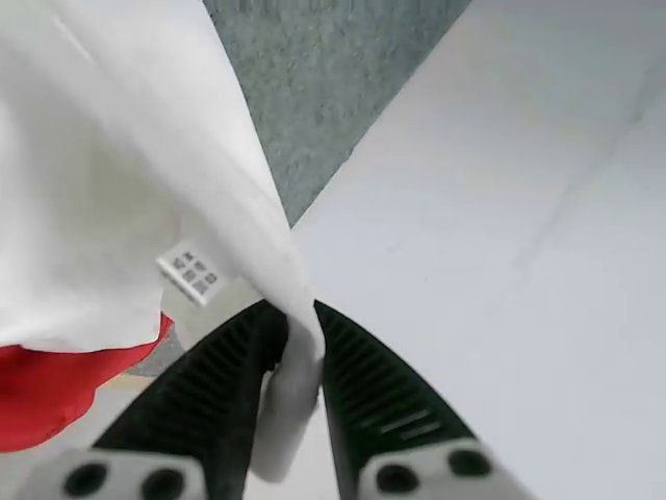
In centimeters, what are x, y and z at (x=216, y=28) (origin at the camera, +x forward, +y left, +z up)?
(27.1, 6.3, 12.3)

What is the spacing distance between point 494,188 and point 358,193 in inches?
5.67

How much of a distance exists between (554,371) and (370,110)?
30.9 cm

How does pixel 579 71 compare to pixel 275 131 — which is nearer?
pixel 275 131

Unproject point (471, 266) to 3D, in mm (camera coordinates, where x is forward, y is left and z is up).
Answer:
(477, -146, -23)

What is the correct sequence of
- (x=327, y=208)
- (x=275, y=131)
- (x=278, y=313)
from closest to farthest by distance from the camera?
(x=278, y=313) → (x=275, y=131) → (x=327, y=208)

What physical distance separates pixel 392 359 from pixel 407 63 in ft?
1.520

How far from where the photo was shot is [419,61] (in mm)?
532

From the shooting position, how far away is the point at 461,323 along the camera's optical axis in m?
0.460

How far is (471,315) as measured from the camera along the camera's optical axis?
0.462 m

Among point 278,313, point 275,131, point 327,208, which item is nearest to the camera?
point 278,313

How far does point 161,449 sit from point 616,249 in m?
0.507

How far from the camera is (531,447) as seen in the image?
1.389 ft

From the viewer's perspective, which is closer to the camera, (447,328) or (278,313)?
(278,313)

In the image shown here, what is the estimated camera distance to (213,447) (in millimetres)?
81

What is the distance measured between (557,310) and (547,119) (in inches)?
8.40

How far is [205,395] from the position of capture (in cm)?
9.3

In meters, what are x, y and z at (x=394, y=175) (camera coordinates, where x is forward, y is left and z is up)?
(0.510, -0.073, 0.074)

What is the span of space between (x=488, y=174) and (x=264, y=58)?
0.953 feet

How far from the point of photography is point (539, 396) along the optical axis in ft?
1.430

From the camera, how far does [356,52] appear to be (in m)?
0.405

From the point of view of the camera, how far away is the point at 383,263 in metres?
0.483

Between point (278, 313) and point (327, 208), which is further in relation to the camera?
point (327, 208)
